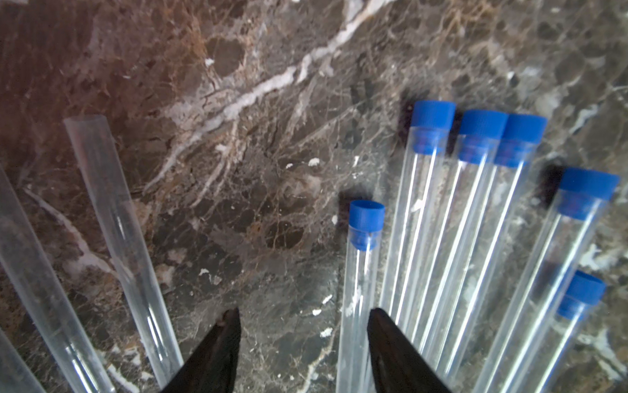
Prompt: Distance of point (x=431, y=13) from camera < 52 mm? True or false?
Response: false

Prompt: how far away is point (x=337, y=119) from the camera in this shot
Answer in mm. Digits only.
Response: 111

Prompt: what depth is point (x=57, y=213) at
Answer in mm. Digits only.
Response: 119

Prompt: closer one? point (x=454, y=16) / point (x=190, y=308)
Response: point (x=454, y=16)

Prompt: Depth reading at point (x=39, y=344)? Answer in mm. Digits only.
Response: 135

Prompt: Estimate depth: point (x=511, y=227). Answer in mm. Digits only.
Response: 123

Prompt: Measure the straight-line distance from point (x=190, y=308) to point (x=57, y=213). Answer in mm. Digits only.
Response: 85

